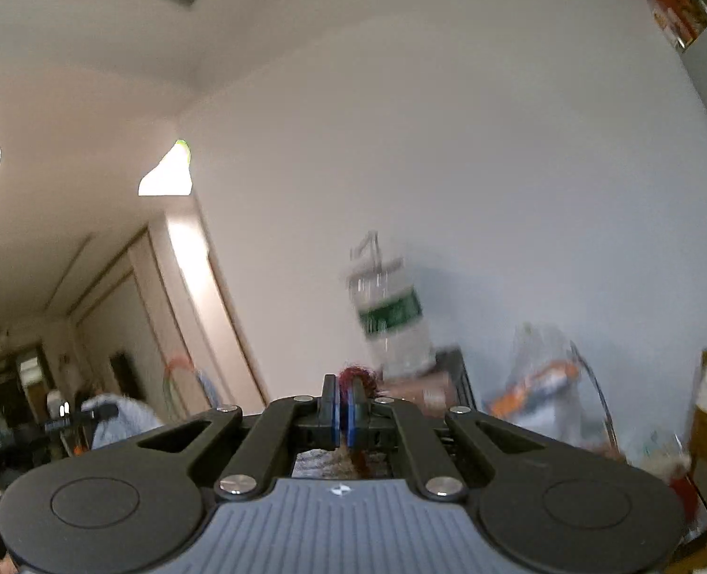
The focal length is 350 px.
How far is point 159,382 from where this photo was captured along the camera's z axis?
3.200m

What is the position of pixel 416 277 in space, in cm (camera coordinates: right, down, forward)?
(18.7, -3.0, 102.2)

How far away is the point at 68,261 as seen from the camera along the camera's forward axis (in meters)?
2.716

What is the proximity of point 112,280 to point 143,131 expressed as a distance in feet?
8.435

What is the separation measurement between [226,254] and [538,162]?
1.166 m

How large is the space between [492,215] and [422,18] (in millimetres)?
668

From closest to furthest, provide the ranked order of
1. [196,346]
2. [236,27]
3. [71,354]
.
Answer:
[236,27] < [196,346] < [71,354]

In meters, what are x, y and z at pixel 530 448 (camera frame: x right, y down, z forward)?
(0.041, 0.037, 0.067)

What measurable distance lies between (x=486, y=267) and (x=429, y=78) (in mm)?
580

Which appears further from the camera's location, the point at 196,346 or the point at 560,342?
the point at 196,346

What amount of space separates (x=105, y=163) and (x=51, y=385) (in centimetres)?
415.3

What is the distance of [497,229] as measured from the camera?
0.898 m

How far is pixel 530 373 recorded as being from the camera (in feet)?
2.522

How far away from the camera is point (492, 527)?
43mm

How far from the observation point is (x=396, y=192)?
1.002 meters

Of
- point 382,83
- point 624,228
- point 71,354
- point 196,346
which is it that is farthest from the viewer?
point 71,354

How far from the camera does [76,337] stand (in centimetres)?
404.5

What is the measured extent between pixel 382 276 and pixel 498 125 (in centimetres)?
53.8

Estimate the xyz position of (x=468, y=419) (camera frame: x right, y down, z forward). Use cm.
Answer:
(3.0, 3.4, 8.3)

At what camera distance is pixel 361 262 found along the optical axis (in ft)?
3.150

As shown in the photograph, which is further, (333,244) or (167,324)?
(167,324)

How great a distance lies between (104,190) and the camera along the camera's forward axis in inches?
71.67

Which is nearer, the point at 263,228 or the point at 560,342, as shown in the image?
the point at 560,342
